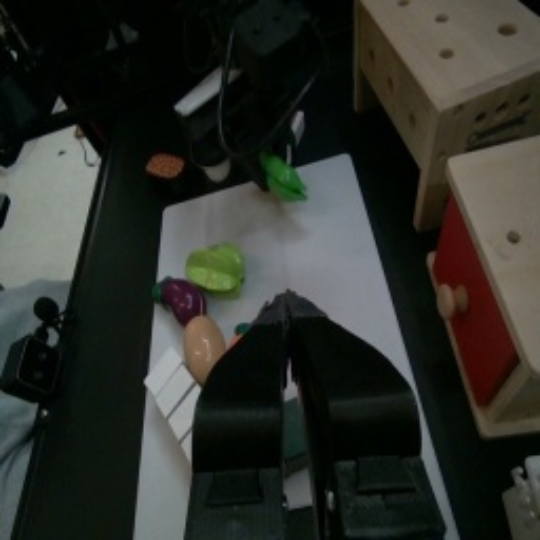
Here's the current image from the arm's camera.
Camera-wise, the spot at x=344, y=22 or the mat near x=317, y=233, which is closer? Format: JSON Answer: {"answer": "mat near x=317, y=233"}
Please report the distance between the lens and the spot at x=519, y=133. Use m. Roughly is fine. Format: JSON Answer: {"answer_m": 0.32}
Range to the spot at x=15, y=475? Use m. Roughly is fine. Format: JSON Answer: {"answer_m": 0.48}
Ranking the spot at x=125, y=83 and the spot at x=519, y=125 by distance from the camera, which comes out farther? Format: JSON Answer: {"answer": "spot at x=125, y=83"}
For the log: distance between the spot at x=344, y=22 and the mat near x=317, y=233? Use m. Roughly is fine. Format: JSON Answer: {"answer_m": 0.40}
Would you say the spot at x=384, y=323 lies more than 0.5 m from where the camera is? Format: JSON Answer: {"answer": false}
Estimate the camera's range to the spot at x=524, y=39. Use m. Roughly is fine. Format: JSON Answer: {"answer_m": 0.30}
